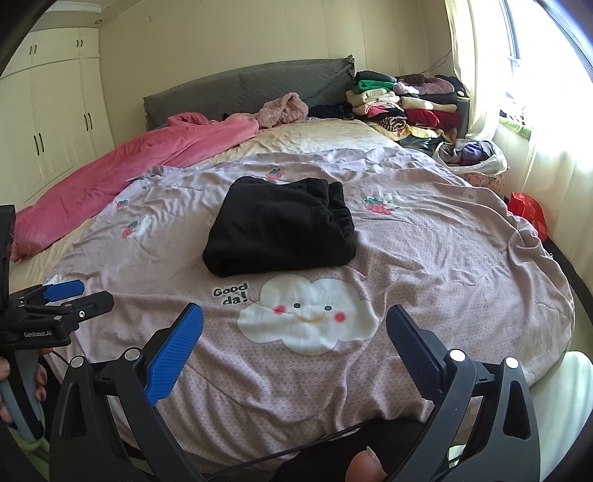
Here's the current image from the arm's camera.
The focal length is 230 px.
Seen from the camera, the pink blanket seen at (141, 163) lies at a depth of 31.7 inches.
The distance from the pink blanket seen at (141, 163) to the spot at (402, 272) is 41.8 inches.
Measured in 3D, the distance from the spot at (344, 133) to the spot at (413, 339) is 47.5 inches.
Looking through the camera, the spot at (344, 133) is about 42.9 inches away.
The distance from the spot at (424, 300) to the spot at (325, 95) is 82.4 inches.
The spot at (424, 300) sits 8.6 inches from the camera.
